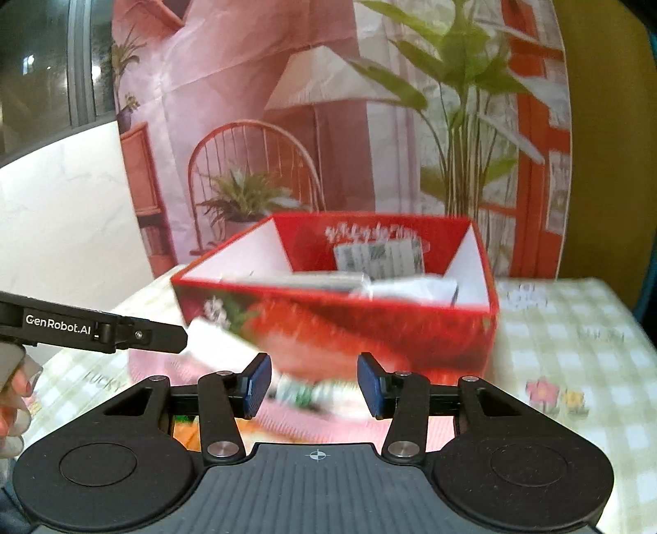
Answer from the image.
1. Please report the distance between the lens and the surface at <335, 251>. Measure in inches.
18.4 in
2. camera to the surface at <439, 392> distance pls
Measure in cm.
8.5 cm
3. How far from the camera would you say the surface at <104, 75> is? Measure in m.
0.900 m
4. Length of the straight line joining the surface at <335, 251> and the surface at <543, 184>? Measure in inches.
16.2 in
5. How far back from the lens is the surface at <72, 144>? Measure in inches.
32.2 in
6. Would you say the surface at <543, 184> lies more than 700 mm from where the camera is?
no
